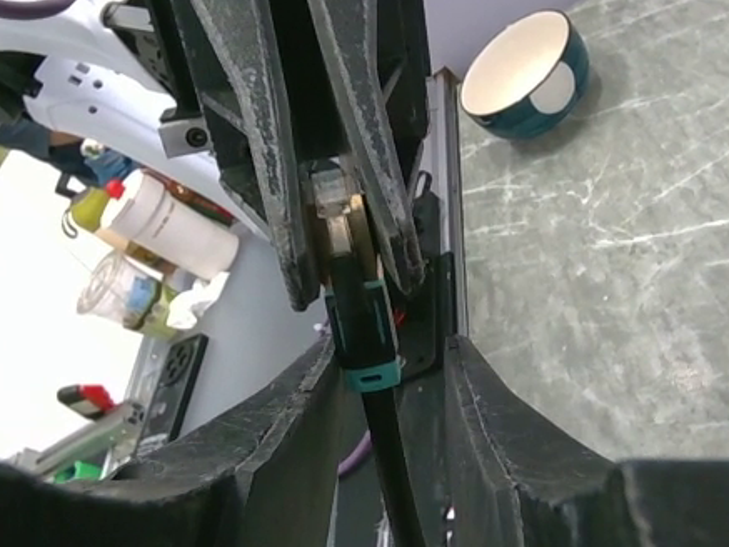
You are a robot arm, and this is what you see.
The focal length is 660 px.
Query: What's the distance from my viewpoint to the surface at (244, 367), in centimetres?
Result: Measured from the camera, the surface at (244, 367) is 74.2 cm away.
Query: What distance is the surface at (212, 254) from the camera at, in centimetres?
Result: The surface at (212, 254) lies at roughly 89.4 cm from the camera.
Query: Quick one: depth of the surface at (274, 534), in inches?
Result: From where the picture was taken, the surface at (274, 534) is about 3.1 in away.
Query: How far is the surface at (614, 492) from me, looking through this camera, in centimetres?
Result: The surface at (614, 492) sits 3.2 cm from the camera.
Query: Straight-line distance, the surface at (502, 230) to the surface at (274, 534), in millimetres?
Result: The real-world distance between the surface at (502, 230) and the surface at (274, 534) is approximately 494 mm.
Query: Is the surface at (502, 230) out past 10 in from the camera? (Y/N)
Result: Y
